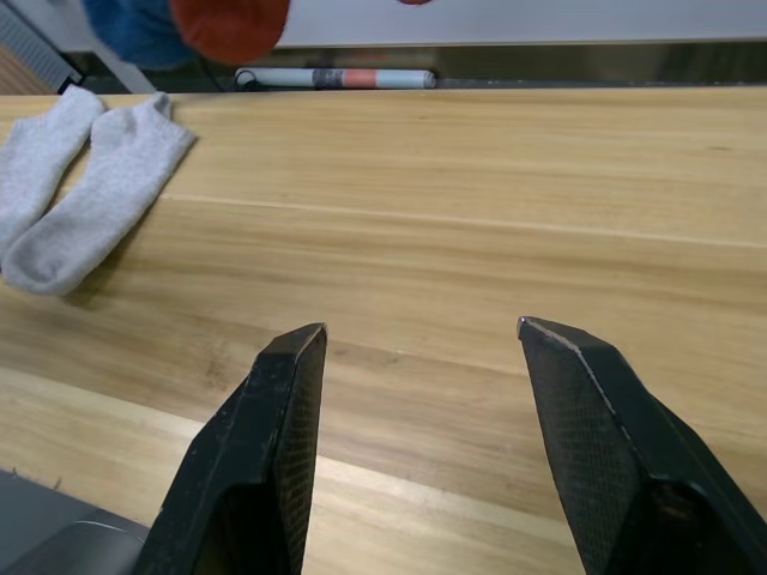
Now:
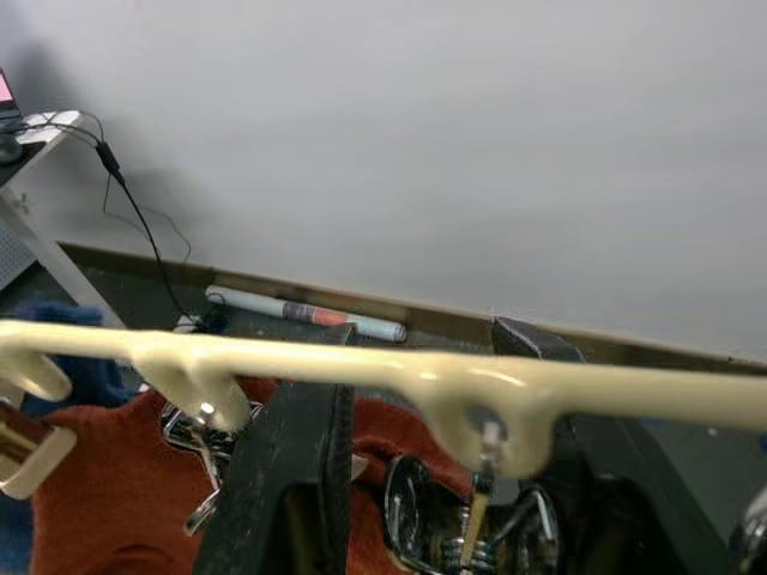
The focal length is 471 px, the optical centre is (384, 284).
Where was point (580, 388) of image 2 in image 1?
moved
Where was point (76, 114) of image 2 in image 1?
out of view
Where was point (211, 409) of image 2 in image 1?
moved
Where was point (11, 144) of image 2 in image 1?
out of view
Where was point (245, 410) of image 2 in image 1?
on the gripper
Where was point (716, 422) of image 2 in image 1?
on the gripper
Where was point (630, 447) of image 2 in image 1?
on the gripper
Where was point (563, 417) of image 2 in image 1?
on the gripper
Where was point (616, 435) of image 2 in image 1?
on the gripper
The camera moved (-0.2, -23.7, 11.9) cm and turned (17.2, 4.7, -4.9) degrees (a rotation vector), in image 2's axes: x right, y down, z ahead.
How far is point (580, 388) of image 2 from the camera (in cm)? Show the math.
Match in image 1: it moved, so can't triangulate
Estimated depth ≈ 6.9 cm
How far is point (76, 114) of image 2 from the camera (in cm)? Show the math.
Match in image 1: out of view, so can't triangulate
Estimated depth ≈ 90.6 cm
